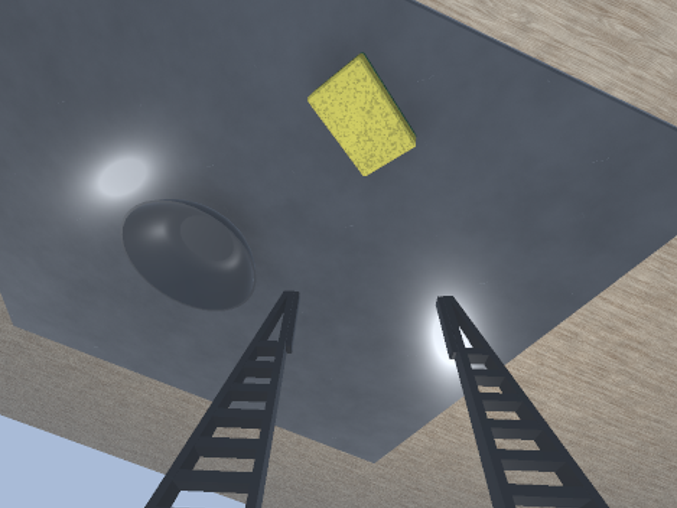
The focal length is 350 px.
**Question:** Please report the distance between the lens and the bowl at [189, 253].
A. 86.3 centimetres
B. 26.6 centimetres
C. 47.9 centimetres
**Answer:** C

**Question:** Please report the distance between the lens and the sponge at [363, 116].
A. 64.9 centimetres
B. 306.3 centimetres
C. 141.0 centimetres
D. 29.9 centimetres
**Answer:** D

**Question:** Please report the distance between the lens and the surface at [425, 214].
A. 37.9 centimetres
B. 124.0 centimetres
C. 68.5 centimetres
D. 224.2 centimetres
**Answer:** A

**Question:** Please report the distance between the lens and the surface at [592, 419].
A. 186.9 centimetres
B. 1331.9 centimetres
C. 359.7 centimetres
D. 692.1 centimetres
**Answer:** A

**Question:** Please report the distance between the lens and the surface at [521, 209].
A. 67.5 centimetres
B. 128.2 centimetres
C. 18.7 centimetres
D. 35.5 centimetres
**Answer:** D

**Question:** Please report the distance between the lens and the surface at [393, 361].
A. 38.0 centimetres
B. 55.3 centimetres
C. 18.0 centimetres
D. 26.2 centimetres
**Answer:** B

